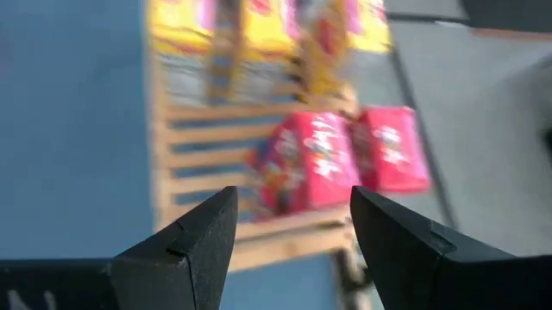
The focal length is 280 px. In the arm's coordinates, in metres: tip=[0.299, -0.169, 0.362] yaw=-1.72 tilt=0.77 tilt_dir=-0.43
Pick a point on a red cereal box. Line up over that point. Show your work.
Red cereal box: at (390, 156)
Where the gripper would land: (217, 248)
Offset right in the picture ~ 0.099 m
Offset up in the picture ~ 0.053 m
Picture right, in the arm's axes = (cos(yaw), sin(yaw)) = (cos(-1.72), sin(-1.72)) = (-0.149, -0.989)
Picture up, in the arm's axes = (-sin(yaw), cos(yaw)) = (0.989, -0.149)
Move = offset right * picture right + offset up * picture up = 0.099 * (-0.149, -0.989) + 0.053 * (0.989, -0.149) = (0.038, -0.106) m
Target = tip + move = (0.299, -0.169) + (0.038, -0.106) = (0.337, -0.275) m
Distance to move = sqrt(0.038**2 + (-0.106)**2) = 0.113 m
Lined up before the move (within 0.02 m)? 0.113 >= 0.02, so no
